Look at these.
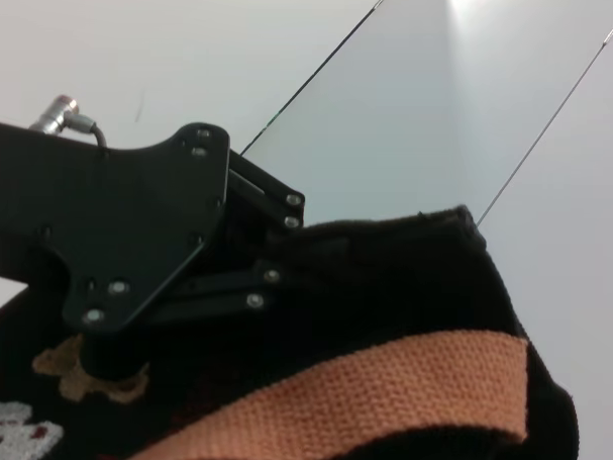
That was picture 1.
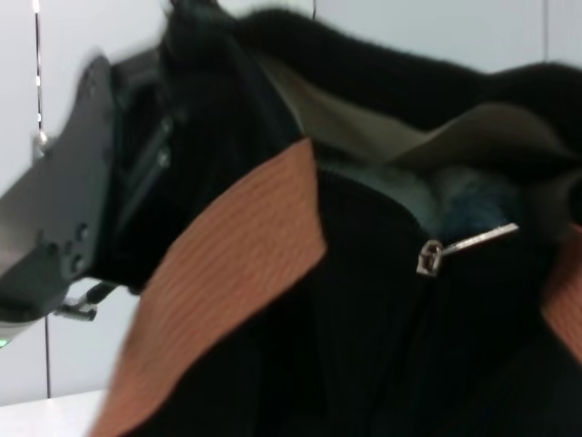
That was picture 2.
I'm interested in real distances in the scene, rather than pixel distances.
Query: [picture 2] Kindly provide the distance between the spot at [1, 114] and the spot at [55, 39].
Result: ~11.9 centimeters
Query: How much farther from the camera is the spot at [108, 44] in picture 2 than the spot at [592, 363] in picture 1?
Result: 17.4 centimeters
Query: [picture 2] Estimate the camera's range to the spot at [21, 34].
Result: ~70.6 centimeters
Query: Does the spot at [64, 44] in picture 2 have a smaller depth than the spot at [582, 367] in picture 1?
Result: no
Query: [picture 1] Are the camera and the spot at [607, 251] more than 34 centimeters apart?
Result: yes
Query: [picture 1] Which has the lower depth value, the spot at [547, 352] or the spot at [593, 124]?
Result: the spot at [547, 352]
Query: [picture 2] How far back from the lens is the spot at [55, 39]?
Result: ~72.4 centimeters
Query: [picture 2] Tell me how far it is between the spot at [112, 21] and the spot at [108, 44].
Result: ~3.1 centimeters
